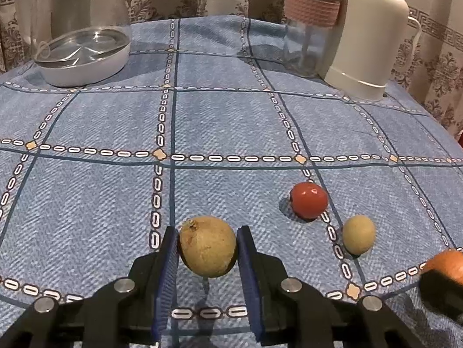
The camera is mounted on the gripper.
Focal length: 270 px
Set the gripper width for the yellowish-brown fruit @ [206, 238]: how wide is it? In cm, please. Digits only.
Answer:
2.3
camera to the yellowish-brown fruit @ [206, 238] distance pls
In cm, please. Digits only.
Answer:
10.9
